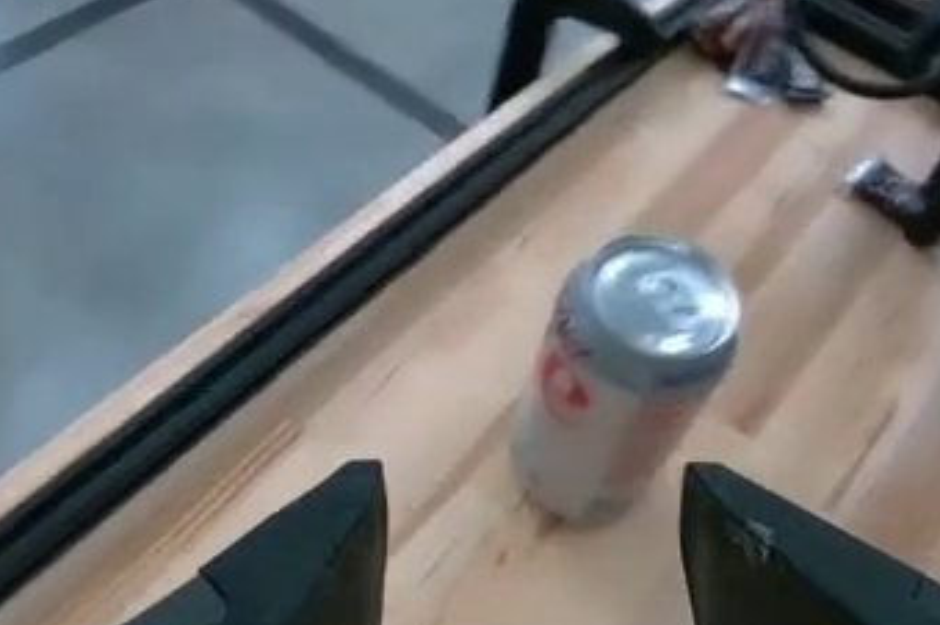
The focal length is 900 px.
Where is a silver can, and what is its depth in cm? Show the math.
Position in the image: (617, 380)
Edges: (544, 340), (695, 415)
Span in pixels = √((695 - 544)² + (415 - 340)²) = 169 px
Physical span ≈ 5.9 cm
Distance = focal length · physical span / span in pixels = 900 · 5.9 / 169 = 31.4 cm
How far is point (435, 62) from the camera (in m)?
1.936
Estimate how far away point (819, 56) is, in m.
0.599
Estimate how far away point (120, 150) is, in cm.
165.7
